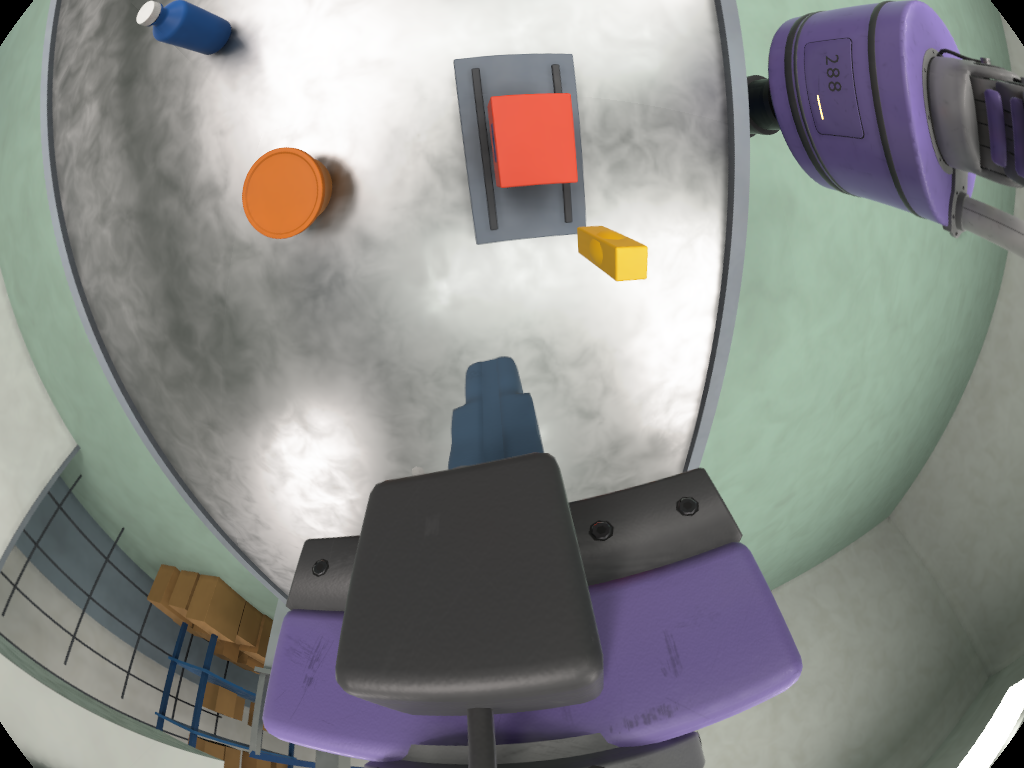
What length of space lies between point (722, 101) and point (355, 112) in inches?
18.81

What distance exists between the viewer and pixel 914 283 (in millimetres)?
1583

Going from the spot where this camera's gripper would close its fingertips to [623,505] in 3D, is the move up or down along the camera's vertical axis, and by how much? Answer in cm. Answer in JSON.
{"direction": "down", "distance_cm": 2.3}

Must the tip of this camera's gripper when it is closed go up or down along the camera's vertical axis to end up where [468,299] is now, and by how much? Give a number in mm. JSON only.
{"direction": "up", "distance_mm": 111}

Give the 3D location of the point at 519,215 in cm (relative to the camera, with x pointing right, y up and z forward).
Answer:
(0.8, 18.9, 38.5)

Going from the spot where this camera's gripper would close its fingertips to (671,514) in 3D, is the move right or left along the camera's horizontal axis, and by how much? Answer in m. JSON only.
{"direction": "right", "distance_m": 0.037}

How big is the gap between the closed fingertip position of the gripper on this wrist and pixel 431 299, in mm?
339

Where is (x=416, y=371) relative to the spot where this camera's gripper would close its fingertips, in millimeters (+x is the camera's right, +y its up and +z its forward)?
(-130, 19, 359)

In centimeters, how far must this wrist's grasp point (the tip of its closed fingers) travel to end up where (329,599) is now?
11.1

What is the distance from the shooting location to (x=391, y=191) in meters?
0.38

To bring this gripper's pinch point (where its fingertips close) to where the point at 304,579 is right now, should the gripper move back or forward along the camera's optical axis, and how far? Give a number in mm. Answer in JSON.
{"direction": "back", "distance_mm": 93}

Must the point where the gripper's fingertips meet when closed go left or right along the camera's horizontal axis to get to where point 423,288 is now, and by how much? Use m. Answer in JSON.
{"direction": "left", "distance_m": 0.107}

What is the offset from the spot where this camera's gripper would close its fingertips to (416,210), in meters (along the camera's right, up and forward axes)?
(-0.108, 0.209, 0.242)

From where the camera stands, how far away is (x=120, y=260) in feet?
1.08

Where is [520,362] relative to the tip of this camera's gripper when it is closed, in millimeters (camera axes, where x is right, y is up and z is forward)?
(19, 32, 372)

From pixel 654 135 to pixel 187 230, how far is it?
2.122 ft

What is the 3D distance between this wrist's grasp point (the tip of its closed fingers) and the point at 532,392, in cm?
40.4

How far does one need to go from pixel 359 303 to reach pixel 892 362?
382.5cm

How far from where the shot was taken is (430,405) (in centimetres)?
55.0

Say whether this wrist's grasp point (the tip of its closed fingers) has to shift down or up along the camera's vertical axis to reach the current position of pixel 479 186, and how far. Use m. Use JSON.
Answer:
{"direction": "up", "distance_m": 0.216}
